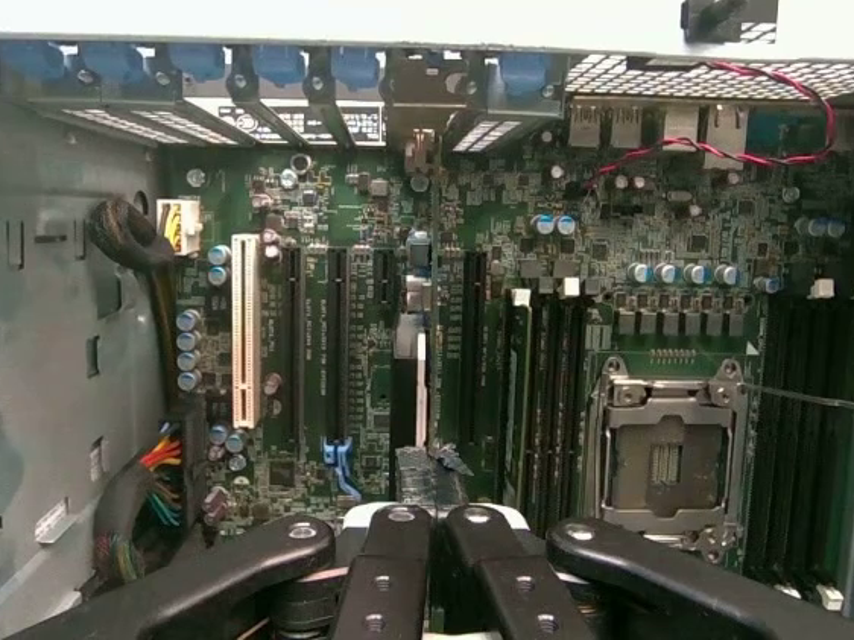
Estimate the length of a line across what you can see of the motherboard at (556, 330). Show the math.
Physical size: about 28.1 cm
Opposite edges: (180, 313), (787, 341)
Apparent size = sqrt((787 - 180)^2 + (341 - 313)^2) = 608 px
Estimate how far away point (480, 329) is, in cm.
27.4
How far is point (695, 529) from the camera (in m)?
0.285
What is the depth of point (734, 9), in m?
0.111
